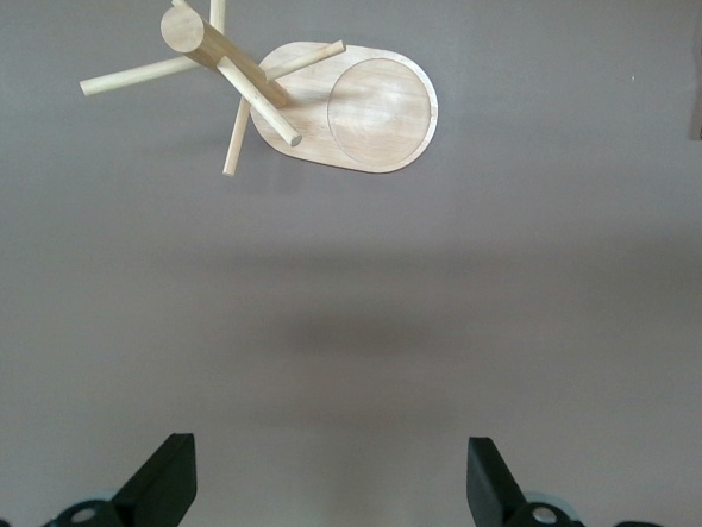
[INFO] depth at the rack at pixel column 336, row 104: 20.8 inches.
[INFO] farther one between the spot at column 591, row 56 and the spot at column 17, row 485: The spot at column 17, row 485.
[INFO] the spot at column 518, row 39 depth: 20.1 inches.
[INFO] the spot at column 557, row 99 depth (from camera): 20.6 inches.
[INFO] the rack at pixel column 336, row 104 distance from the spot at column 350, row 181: 3.5 inches.
